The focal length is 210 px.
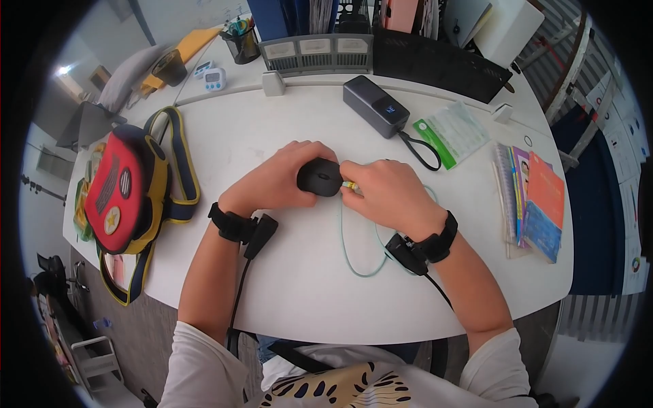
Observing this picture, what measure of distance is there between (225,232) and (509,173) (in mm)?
526

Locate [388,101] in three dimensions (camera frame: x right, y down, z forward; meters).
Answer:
(0.094, -0.194, 0.330)

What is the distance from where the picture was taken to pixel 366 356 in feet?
1.221

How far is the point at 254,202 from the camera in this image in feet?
0.846

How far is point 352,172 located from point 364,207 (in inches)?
1.84

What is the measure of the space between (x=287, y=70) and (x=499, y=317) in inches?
24.77

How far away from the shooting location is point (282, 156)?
27.6 cm

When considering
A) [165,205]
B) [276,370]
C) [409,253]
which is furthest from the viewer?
[276,370]

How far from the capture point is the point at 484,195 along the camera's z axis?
1.116ft

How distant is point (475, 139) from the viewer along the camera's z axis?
1.193ft

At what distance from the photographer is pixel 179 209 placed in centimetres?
31.8

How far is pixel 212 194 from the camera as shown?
0.339 metres

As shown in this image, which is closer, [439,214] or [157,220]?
[439,214]

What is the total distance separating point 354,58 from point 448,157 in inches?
11.49

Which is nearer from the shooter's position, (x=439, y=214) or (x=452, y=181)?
(x=439, y=214)

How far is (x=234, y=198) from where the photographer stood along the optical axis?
0.253 metres

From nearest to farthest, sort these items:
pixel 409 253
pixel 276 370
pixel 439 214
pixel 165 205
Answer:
pixel 439 214, pixel 409 253, pixel 165 205, pixel 276 370

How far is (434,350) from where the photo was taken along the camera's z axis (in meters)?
0.408

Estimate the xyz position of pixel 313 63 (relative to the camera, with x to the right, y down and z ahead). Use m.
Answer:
(-0.050, -0.322, 0.374)

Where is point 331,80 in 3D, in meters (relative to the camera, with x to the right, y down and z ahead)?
(-0.012, -0.289, 0.401)

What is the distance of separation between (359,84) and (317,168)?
192 mm

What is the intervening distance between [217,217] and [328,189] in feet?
0.535
